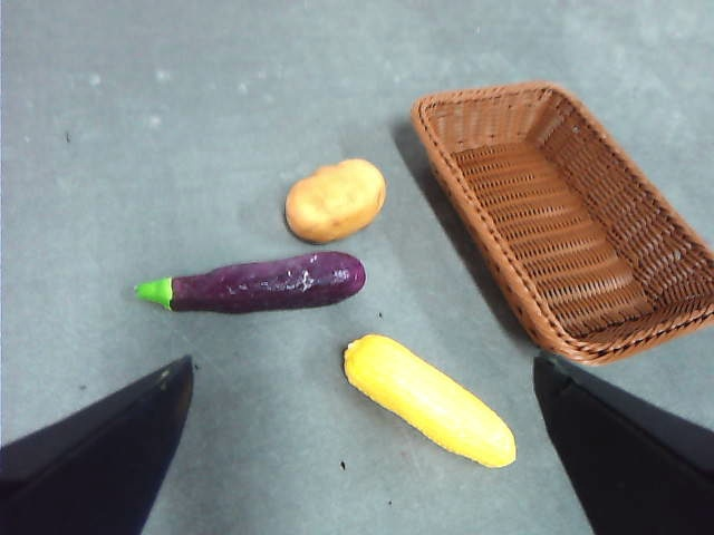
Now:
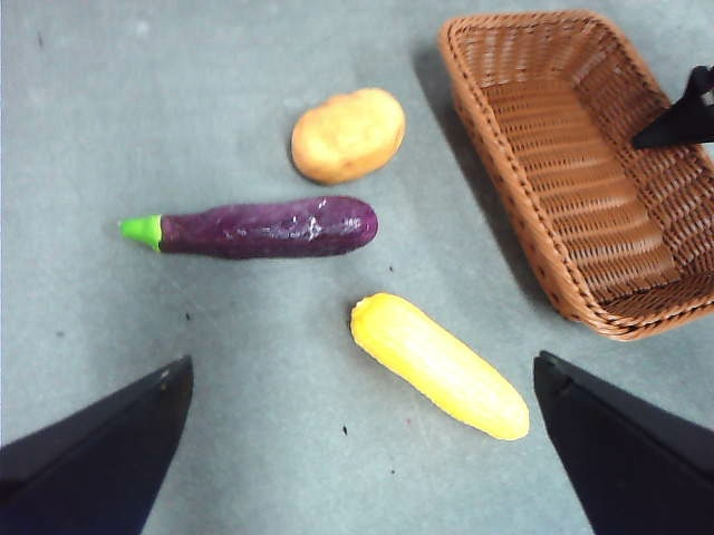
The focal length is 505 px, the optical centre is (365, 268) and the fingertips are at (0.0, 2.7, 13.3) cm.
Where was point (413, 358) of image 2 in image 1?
[402, 392]
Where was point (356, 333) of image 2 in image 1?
[349, 373]
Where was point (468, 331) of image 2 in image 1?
[454, 368]
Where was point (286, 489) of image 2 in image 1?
[289, 523]
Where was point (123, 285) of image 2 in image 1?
[138, 342]
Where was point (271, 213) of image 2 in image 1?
[268, 269]
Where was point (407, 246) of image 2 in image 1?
[395, 294]
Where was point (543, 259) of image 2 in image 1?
[517, 297]
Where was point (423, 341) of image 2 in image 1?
[410, 375]
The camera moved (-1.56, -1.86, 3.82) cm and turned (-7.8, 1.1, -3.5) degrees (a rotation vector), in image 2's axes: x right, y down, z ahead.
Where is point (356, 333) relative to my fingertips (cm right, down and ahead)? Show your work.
Match in image 1: (349, 373)
Lens distortion: small
Without the rotation = (349, 373) rotated by (7.8, -1.1, 3.5) degrees = (335, 301)
Disparity in y = 301 - 333 = -32 px
Pixels from centre = 301 - 268 = 33 px
Depth = (focal length * move down - pixels from centre * move ahead) / disparity = (505 * (-1.86) - 33 * 3.82) / (-32) = (-939.3 - 126.06) / (-32) = -1065.36 / (-32) = 33.3 cm
Right of the camera = (x - centre x) * depth / focal length = (356 - 365) * 33.3 / 505 = -0.6 cm
Down from the camera = (y - centre y) * depth / focal length = (333 - 268) * 33.3 / 505 = 4.3 cm
Offset = (right, down, depth) - fingertips = (-0.6, 4.3, 33.3) - (0.0, 2.7, 13.3) = (-0.6, 1.6, 20.0) cm
Between the fingers? no
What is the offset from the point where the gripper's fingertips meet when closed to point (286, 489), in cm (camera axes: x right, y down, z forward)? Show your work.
Match in image 1: (289, 523)
Lens distortion: small
Without the rotation = (289, 523) rotated by (7.8, -1.1, 3.5) degrees = (271, 437)
Disparity in y = 437 - 489 = -52 px
Pixels from centre = 437 - 268 = 169 px
Depth = (focal length * move down - pixels from centre * move ahead) / disparity = (505 * (-1.86) - 169 * 3.82) / (-52) = (-939.3 - 645.58) / (-52) = -1584.88 / (-52) = 30.5 cm
Right of the camera = (x - centre x) * depth / focal length = (286 - 365) * 30.5 / 505 = -4.8 cm
Down from the camera = (y - centre y) * depth / focal length = (489 - 268) * 30.5 / 505 = 13.3 cm
Offset = (right, down, depth) - fingertips = (-4.8, 13.3, 30.5) - (0.0, 2.7, 13.3) = (-4.8, 10.6, 17.2) cm
Between the fingers? no
